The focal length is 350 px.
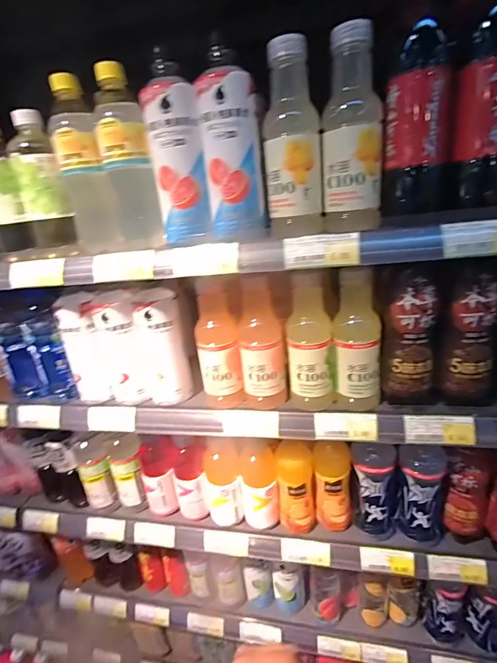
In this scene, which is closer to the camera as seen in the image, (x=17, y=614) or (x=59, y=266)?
(x=59, y=266)

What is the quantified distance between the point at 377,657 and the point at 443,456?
1.568 feet

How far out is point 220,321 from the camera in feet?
1.703

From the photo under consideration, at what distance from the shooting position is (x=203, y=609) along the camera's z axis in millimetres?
801

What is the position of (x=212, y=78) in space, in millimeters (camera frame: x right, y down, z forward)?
(-38, -269, 370)

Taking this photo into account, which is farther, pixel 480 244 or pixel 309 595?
pixel 309 595

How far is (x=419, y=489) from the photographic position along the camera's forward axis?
1.820 ft

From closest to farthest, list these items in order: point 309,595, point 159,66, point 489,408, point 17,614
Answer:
1. point 159,66
2. point 489,408
3. point 309,595
4. point 17,614

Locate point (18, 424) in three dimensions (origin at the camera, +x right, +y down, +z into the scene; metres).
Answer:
(-0.414, 0.168, 0.628)

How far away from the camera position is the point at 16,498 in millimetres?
787

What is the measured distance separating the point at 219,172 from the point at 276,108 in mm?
93

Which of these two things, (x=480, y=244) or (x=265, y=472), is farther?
(x=265, y=472)

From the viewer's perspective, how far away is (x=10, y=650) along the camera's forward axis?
3.565ft

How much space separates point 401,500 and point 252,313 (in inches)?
15.99

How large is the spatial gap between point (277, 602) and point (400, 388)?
60.7 cm

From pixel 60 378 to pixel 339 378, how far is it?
0.469 m

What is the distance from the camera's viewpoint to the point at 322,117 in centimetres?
39.0

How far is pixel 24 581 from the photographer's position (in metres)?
0.894

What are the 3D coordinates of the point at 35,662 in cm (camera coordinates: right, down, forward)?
(-65.3, 101.3, 106.8)

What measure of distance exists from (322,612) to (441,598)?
0.231 metres

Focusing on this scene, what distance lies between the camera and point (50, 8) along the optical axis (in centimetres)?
50.8

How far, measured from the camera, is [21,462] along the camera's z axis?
76.5 centimetres

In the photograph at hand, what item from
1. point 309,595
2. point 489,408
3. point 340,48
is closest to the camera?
point 340,48
